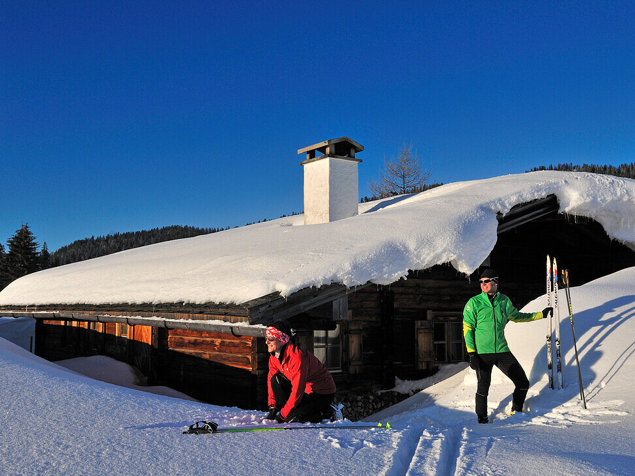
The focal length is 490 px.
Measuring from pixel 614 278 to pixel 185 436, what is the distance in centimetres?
842

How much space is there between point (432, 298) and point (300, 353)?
18.4ft

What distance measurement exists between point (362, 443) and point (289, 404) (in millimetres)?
1070

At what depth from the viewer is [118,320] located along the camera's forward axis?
9.26 metres

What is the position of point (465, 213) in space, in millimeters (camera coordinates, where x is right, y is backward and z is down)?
(2523, -8182, -408)

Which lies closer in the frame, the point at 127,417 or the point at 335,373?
the point at 127,417

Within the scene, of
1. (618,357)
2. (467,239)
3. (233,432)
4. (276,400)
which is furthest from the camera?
(467,239)

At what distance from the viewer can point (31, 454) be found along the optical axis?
3.15 meters

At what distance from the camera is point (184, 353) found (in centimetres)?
903

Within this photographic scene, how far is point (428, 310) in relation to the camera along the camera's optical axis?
9.69 meters

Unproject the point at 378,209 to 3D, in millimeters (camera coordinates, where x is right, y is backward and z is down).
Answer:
(1522, -12028, -709)

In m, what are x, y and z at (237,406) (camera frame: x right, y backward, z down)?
(-1.25, -7.65, 2.63)

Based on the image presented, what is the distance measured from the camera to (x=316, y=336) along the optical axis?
28.8 ft

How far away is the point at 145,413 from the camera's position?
167 inches

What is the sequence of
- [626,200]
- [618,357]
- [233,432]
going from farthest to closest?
[626,200] → [618,357] → [233,432]

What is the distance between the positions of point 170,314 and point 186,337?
1.40m

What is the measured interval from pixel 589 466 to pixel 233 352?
18.5ft

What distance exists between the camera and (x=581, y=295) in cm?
800

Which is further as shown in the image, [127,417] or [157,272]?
[157,272]

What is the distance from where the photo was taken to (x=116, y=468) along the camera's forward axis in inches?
119

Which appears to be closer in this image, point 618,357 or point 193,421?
point 193,421

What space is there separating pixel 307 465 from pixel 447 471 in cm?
102

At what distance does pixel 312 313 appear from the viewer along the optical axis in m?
7.05
